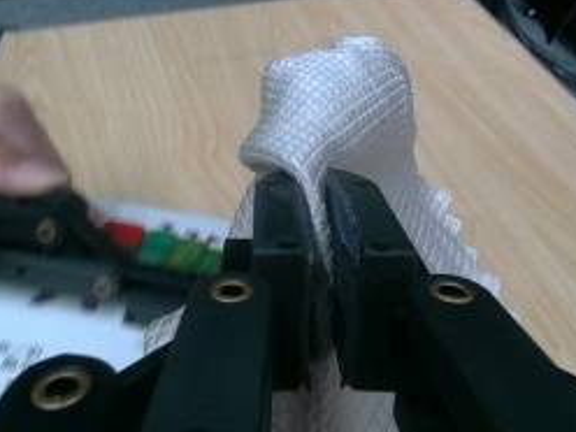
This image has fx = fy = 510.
In camera coordinates, the white cloth at pixel (344, 103) has a depth of 12 cm.
In this image, the depth of pixel (451, 49) is roughly 51 cm.
Between pixel (224, 349) and pixel (340, 210), the greater distance from the camera belongs to pixel (340, 210).
Along the camera's viewing axis, pixel (393, 131) is 14 cm out.
Of the two, pixel (152, 19) and pixel (337, 124), the farther is pixel (152, 19).
Measured from the camera, pixel (112, 36) is 46 cm away.
Between the white cloth at pixel (344, 103) and pixel (451, 49), the distance is 45 cm.
